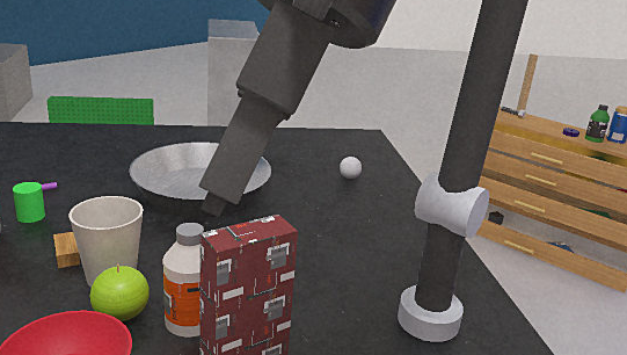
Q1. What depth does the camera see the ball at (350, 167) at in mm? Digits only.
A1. 1072

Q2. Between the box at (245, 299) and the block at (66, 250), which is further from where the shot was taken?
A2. block

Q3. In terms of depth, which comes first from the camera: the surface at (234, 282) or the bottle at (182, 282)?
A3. surface at (234, 282)

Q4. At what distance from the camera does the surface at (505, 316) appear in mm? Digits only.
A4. 745

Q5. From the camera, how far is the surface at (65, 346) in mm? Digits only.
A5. 620

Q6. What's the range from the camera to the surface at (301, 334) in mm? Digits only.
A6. 681

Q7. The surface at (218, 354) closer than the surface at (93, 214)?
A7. yes

